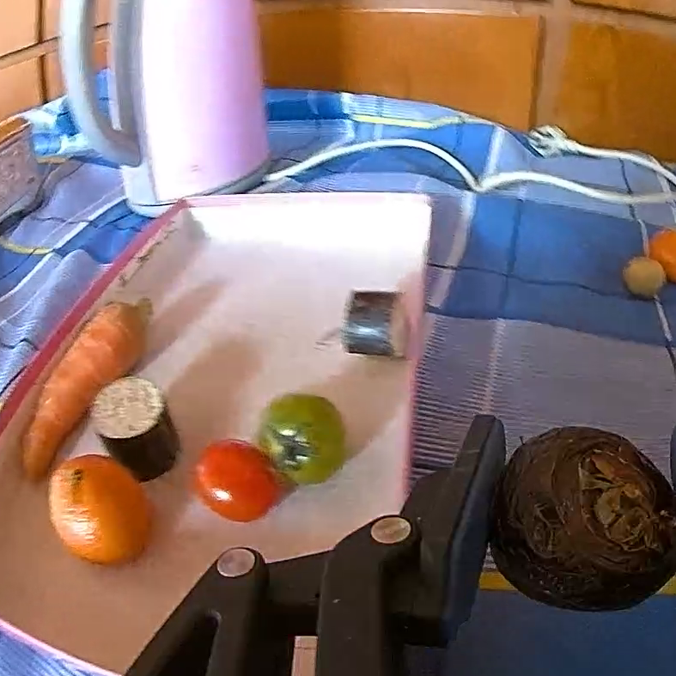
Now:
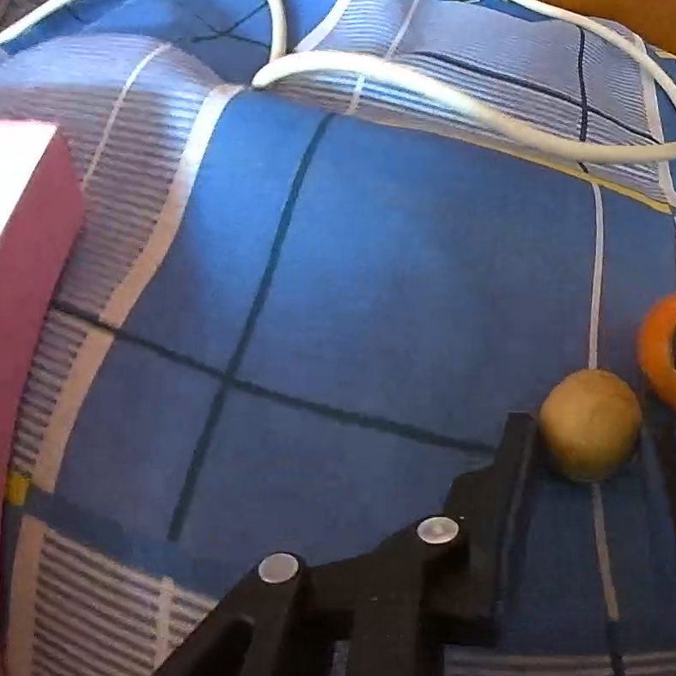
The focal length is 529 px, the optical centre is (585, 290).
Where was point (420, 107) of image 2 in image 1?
[555, 196]
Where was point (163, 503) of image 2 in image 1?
[490, 303]
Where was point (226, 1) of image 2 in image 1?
[426, 161]
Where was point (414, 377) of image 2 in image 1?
[580, 273]
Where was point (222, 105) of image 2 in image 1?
[471, 195]
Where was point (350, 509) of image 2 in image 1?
[564, 303]
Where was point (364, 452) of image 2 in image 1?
[566, 290]
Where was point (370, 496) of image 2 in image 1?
[571, 300]
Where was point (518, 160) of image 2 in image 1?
[603, 212]
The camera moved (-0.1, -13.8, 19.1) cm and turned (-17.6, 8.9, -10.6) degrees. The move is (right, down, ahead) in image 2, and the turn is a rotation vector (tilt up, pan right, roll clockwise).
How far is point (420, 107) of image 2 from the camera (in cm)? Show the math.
In image 1: (555, 196)
Lens distortion: too large to triangulate
Depth ≈ 17.0 cm
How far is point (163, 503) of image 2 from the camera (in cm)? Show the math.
In image 1: (490, 303)
Lens distortion: too large to triangulate
Depth ≈ 7.7 cm
